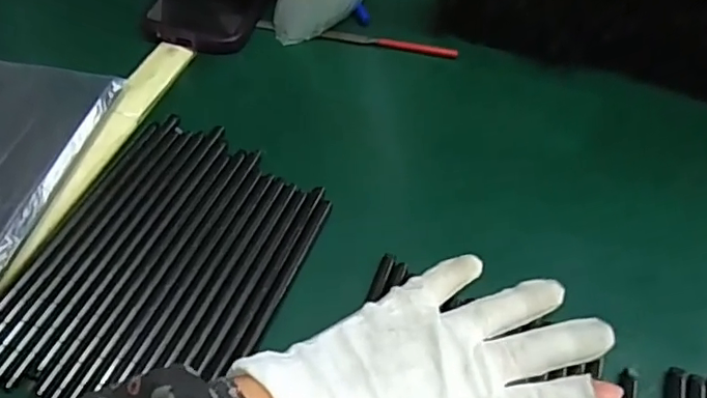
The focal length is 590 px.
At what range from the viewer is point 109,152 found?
374 millimetres

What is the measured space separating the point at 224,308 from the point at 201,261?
0.033 meters

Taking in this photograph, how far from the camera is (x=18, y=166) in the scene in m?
0.348

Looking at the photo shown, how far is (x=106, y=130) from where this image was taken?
38.2cm

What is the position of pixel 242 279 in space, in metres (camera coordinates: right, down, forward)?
(-0.059, 0.042, 0.310)

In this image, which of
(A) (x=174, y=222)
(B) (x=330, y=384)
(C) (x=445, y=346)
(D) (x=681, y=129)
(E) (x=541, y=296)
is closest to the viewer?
(B) (x=330, y=384)

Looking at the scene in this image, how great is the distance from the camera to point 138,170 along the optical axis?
1.172 ft

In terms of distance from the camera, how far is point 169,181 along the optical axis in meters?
0.353

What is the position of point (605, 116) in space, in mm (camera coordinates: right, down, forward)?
(170, -55, 398)

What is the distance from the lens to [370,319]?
27.1 centimetres

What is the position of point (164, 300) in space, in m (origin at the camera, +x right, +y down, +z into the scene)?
(-0.097, 0.052, 0.304)

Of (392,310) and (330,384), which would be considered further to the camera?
(392,310)

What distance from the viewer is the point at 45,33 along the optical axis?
2.090ft

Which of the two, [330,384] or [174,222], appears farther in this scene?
[174,222]

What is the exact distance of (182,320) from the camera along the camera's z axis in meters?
0.295

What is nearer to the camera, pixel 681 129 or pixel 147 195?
pixel 147 195

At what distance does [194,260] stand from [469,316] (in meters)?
0.148

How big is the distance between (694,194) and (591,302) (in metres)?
0.119

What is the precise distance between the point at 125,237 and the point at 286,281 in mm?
95

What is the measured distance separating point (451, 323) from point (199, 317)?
0.125 meters

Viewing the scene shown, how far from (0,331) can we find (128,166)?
0.115m

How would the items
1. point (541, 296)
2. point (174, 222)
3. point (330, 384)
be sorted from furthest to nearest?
point (174, 222) → point (541, 296) → point (330, 384)

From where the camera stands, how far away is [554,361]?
0.270 meters
